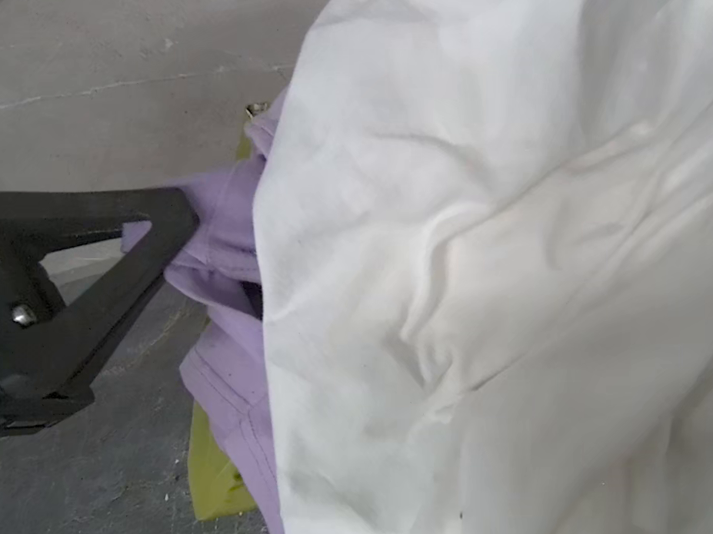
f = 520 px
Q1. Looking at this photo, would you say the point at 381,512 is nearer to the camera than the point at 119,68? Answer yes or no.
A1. Yes.

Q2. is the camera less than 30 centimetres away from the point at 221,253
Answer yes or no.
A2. Yes.

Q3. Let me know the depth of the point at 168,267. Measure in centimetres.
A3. 21.1 centimetres.

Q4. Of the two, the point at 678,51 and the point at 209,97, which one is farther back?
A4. The point at 209,97.

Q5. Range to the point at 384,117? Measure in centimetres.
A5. 18.7 centimetres.

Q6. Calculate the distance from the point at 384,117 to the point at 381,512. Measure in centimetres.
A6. 12.9 centimetres.

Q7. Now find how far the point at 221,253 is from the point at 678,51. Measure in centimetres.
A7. 17.8 centimetres.

